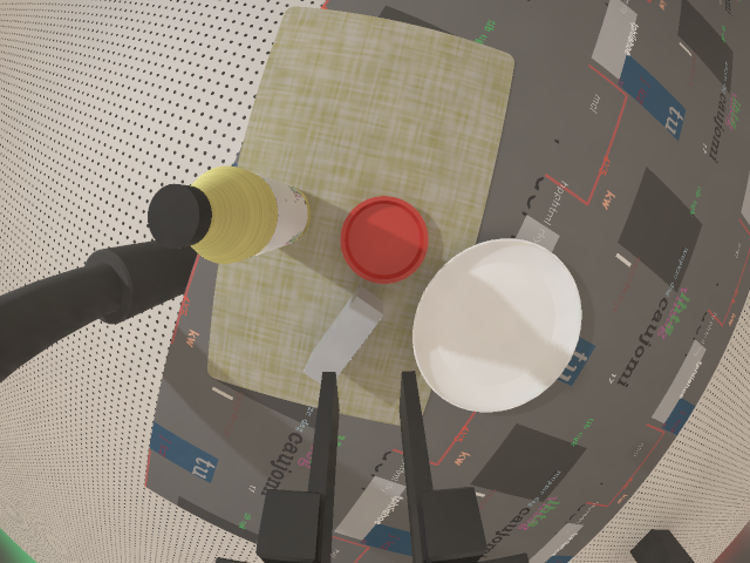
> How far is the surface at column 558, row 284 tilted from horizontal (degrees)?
approximately 24 deg
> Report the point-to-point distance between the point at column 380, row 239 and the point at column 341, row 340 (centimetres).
approximately 10 cm
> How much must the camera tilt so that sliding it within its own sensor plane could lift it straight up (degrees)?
approximately 79 deg
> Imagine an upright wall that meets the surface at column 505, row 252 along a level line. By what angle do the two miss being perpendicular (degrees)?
approximately 23 deg
